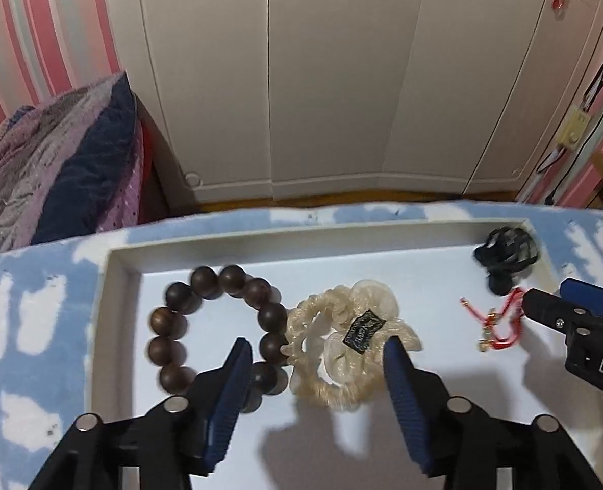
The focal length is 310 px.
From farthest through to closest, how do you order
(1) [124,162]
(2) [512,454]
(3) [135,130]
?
(3) [135,130] > (1) [124,162] > (2) [512,454]

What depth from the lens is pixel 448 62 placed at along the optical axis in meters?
0.76

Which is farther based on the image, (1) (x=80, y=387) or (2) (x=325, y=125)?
(2) (x=325, y=125)

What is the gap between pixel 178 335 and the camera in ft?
0.61

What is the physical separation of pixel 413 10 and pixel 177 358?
0.92 m

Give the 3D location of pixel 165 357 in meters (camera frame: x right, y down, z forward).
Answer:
(-0.081, 0.065, 0.165)

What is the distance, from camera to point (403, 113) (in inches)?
36.40

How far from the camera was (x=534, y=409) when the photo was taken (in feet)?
0.53

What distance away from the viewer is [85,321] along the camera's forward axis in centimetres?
18.6

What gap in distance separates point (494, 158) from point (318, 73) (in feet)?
2.60

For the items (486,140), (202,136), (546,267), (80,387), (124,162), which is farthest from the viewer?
(486,140)

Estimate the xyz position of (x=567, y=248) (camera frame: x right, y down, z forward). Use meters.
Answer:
(0.285, -0.003, 0.250)

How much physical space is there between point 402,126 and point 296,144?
36.1 cm

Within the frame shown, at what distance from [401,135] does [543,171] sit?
24.74 inches

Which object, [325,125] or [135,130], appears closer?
[135,130]

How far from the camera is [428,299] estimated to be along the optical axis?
0.21 metres

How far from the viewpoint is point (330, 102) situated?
2.882ft

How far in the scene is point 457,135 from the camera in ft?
3.24

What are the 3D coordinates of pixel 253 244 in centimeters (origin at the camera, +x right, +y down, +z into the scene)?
(-3.1, 0.0, 20.5)

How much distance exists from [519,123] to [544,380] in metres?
1.14

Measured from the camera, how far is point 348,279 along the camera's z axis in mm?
217

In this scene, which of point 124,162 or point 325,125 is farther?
point 325,125

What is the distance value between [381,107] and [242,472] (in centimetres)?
99.0
